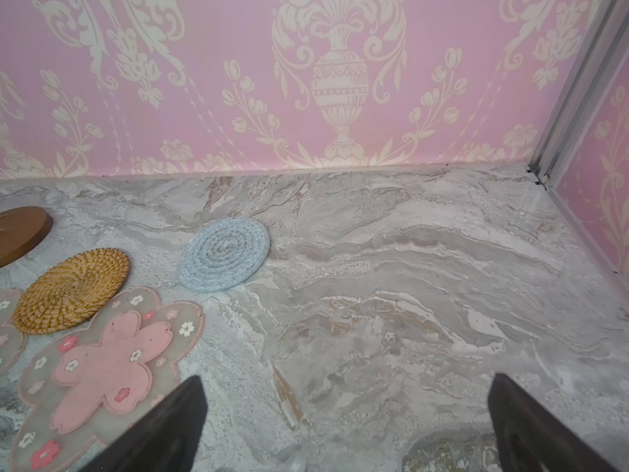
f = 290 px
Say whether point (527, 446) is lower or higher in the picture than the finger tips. lower
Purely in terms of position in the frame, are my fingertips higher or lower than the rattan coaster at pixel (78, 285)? lower
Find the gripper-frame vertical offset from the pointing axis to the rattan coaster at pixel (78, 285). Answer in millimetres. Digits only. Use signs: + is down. 108
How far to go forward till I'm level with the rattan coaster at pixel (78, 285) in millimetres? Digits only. 195
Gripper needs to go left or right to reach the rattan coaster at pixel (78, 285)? left
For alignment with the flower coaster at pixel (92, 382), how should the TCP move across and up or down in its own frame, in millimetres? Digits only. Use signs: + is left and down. (222, 138)
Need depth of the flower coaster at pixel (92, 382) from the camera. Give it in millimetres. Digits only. 253
